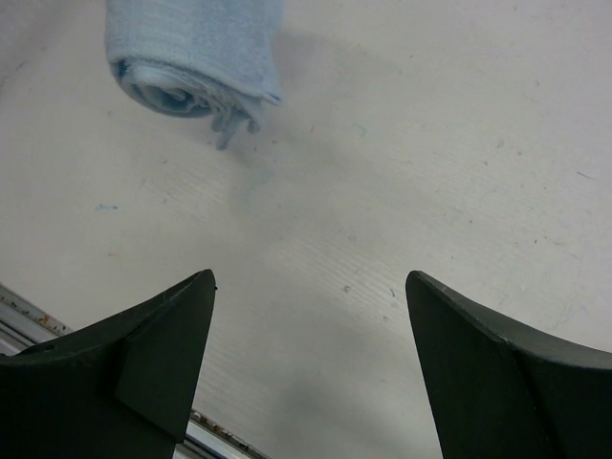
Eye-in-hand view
Measured at the fingertips, my distance to the light blue terry towel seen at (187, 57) is 10.0 cm.
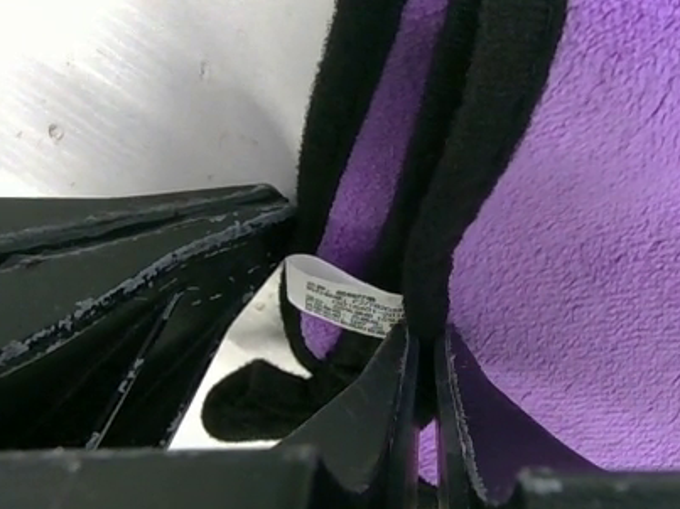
Measured at the fingertips, my distance to the white tag is 2.6 cm.
